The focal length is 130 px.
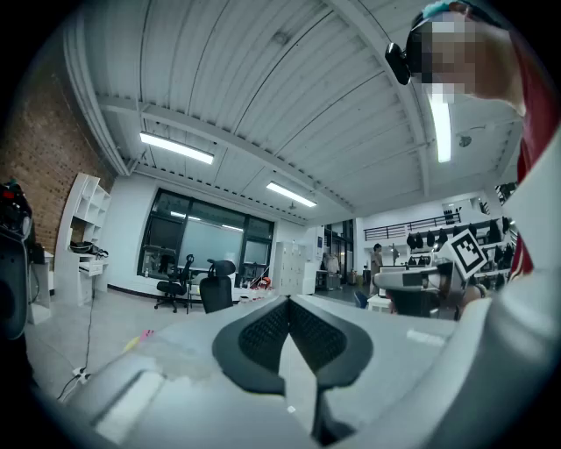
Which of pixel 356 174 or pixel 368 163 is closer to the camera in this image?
pixel 368 163

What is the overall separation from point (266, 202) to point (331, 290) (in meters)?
3.977

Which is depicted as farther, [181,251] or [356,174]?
[181,251]

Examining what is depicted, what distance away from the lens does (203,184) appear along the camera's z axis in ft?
9.710

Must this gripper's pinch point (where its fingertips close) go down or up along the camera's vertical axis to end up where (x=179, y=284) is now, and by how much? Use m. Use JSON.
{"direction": "down", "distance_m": 1.061}

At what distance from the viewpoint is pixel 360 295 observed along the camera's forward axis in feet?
6.225

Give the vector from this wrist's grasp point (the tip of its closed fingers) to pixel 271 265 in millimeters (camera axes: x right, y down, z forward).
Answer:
(-431, 1092, 3938)

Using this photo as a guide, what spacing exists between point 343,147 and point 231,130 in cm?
163.6

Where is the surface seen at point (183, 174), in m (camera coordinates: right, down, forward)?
(-2.425, -1.298, 2.584)

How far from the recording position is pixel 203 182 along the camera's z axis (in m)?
2.916

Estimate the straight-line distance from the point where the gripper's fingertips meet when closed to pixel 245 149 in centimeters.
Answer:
208.5

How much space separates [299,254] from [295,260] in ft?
0.698

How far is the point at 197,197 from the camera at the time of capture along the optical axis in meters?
3.114

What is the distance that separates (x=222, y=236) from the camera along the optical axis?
11.390 ft

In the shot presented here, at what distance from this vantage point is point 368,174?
2118mm

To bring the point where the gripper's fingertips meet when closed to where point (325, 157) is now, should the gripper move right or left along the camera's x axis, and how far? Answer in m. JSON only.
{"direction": "right", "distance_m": 0.655}

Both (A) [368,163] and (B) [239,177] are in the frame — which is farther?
(B) [239,177]

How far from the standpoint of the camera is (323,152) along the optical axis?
6.031ft

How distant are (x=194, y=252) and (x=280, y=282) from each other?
2.424 metres

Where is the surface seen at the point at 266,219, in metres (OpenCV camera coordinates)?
(-0.639, -0.315, 4.462)

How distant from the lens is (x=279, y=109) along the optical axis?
1247mm

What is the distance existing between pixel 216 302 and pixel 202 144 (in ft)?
7.560

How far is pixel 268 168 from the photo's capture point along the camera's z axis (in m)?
2.356

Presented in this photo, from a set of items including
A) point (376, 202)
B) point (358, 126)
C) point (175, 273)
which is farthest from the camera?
point (376, 202)

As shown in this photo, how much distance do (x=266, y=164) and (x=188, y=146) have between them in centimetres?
117.1

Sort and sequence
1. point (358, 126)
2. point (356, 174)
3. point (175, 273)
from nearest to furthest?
1. point (358, 126)
2. point (356, 174)
3. point (175, 273)

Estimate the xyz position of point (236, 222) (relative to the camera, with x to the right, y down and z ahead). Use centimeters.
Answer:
(-145.4, -19.8, 381.4)
